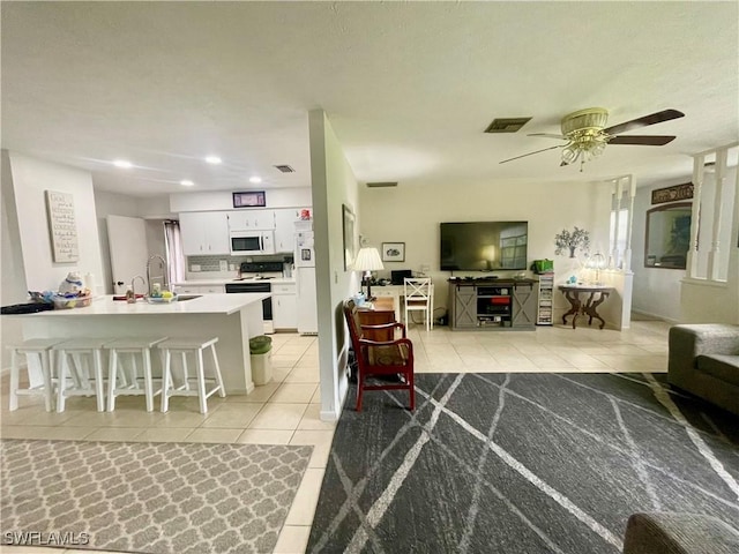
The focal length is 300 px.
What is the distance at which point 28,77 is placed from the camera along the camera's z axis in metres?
1.79

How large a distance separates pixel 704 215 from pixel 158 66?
6879 mm

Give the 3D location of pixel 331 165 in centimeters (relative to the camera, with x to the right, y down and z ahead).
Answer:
(-32, -95, 256)

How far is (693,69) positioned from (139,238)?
7064mm

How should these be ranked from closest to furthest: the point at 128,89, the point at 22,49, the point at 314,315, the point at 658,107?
the point at 22,49 < the point at 128,89 < the point at 658,107 < the point at 314,315

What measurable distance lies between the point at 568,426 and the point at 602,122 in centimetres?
238

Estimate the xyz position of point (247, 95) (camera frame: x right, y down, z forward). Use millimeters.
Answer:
(-821, -1226, 2025)

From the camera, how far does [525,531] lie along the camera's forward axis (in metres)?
1.48

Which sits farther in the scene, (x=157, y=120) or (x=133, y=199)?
(x=133, y=199)

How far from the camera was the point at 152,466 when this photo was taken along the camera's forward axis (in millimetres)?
1984

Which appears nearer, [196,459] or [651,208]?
[196,459]

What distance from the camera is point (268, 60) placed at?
5.41 feet

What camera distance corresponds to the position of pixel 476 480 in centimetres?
180

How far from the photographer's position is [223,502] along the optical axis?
1697 millimetres

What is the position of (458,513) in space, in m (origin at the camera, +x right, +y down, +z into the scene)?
(0.47, 1.25, 1.59)

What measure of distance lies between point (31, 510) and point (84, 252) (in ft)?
10.5

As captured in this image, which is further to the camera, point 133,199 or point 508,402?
point 133,199

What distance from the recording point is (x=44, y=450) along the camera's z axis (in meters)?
2.16

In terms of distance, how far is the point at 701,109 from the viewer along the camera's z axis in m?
2.37

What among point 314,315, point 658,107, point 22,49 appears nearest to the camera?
point 22,49

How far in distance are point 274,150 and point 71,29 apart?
1.81 meters

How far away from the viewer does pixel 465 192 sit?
211 inches

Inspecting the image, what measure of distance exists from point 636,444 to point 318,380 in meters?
2.70
